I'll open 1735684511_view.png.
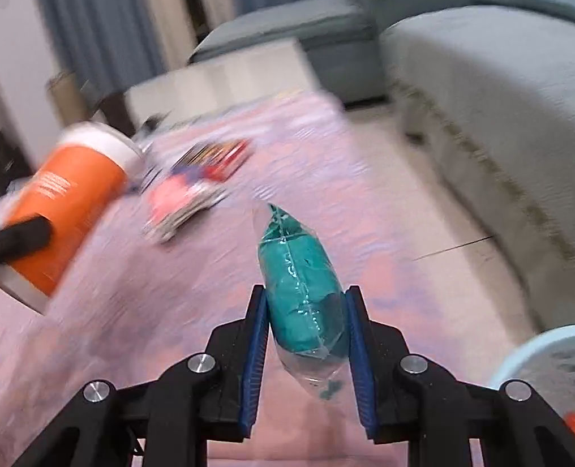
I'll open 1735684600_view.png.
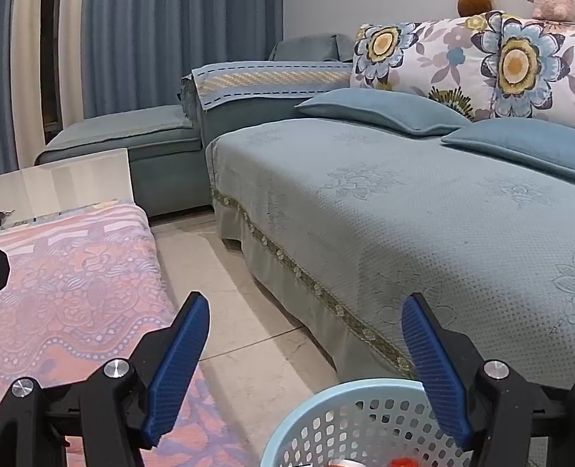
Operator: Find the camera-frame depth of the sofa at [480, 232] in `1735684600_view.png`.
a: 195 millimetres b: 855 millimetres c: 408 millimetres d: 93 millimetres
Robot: c
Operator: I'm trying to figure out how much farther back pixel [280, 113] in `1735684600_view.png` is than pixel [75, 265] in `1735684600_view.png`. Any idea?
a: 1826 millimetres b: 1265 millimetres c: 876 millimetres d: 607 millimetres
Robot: c
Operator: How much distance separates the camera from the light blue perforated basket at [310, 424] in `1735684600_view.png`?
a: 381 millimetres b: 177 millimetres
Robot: a
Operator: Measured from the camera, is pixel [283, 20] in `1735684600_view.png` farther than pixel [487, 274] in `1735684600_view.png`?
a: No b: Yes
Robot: b
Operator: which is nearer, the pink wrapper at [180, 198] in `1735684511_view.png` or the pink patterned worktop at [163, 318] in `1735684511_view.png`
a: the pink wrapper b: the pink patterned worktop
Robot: b
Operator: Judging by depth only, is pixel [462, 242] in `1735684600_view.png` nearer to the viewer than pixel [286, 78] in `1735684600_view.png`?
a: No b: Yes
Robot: b
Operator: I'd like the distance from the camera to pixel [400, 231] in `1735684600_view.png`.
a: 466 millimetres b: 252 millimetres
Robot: a
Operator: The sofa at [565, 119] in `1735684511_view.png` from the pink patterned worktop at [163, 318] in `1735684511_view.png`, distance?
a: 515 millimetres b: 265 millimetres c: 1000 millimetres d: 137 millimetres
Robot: a
